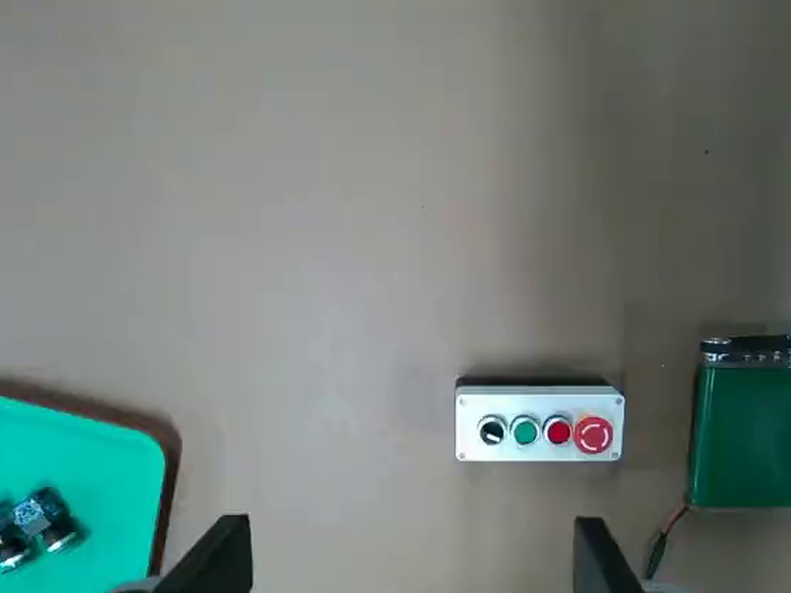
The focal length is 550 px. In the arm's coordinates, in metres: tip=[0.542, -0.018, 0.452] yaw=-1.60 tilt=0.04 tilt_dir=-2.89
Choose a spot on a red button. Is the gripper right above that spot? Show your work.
Red button: pixel (595, 430)
Where the gripper would land: (439, 324)
Error right in the picture ≈ 0.153 m
Error up in the picture ≈ -0.097 m
Picture right, in the arm's axes = (cos(yaw), sin(yaw)) = (cos(-1.60), sin(-1.60)) = (-0.029, -1.000)
Picture up, in the arm's axes = (-sin(yaw), cos(yaw)) = (1.000, -0.029)
Move = error right * picture right + error up * picture up = 0.153 * (-0.029, -1.000) + (-0.097) * (1.000, -0.029) = (-0.101, -0.150) m
Target = tip + move = (0.542, -0.018) + (-0.101, -0.150) = (0.441, -0.168) m
Distance to move = sqrt((-0.101)^2 + (-0.150)^2) = 0.181 m
Lined up (within 0.02 m)? 0.181 >= 0.02, so no
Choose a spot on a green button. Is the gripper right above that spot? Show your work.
Green button: pixel (525, 430)
Where the gripper would land: (439, 324)
Error right in the picture ≈ 0.086 m
Error up in the picture ≈ -0.099 m
Picture right, in the arm's axes = (cos(yaw), sin(yaw)) = (cos(-1.60), sin(-1.60)) = (-0.029, -1.000)
Picture up, in the arm's axes = (-sin(yaw), cos(yaw)) = (1.000, -0.029)
Move = error right * picture right + error up * picture up = 0.086 * (-0.029, -1.000) + (-0.099) * (1.000, -0.029) = (-0.101, -0.083) m
Target = tip + move = (0.542, -0.018) + (-0.101, -0.083) = (0.441, -0.101) m
Distance to move = sqrt((-0.101)^2 + (-0.083)^2) = 0.131 m
Lined up (within 0.02 m)? 0.131 >= 0.02, so no
